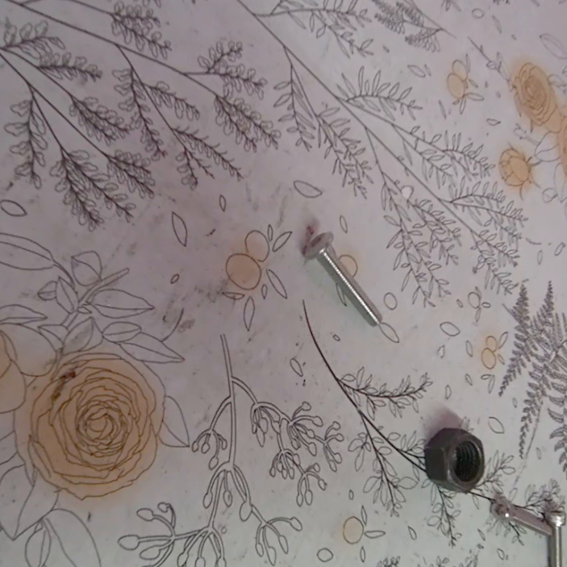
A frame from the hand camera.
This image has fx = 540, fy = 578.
(1) closer to camera: the black nut or the silver screw at (321, 244)?
Solution: the silver screw
(2) Test: the black nut width greater than 0.01 meters? Reply YES or NO.
Solution: YES
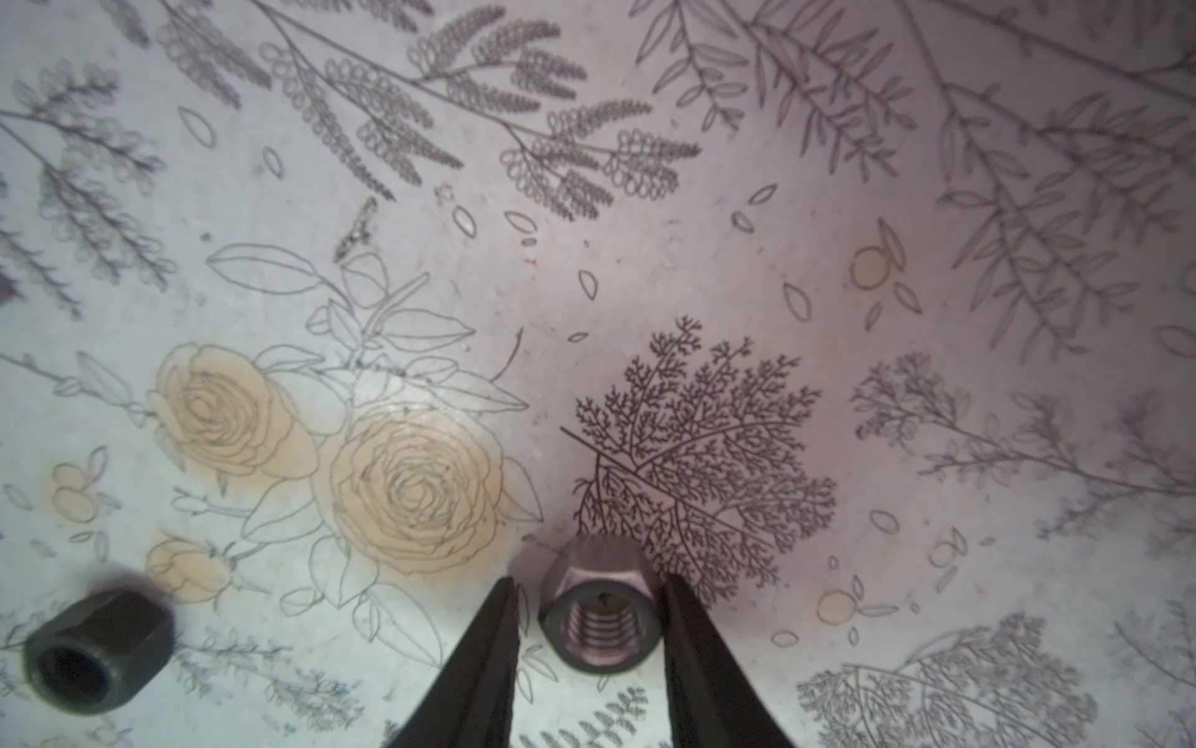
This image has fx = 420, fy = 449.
(3) Test: the dark nut at (600, 619) width greater than 0.055 meters? Reply YES or NO.
Solution: NO
